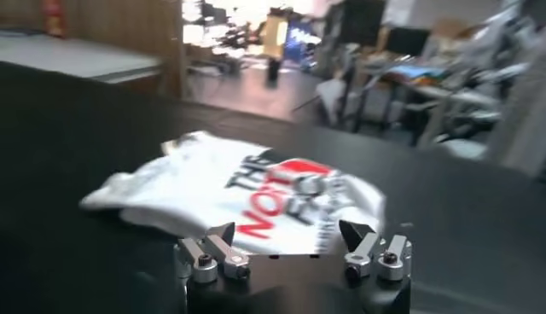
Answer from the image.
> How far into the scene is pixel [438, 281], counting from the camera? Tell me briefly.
I'd estimate 309 millimetres.
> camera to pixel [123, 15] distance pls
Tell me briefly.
Its depth is about 1323 millimetres.
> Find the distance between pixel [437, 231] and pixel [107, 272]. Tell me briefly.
It's about 407 millimetres.
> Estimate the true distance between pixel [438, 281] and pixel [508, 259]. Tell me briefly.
Somewhere around 135 millimetres.
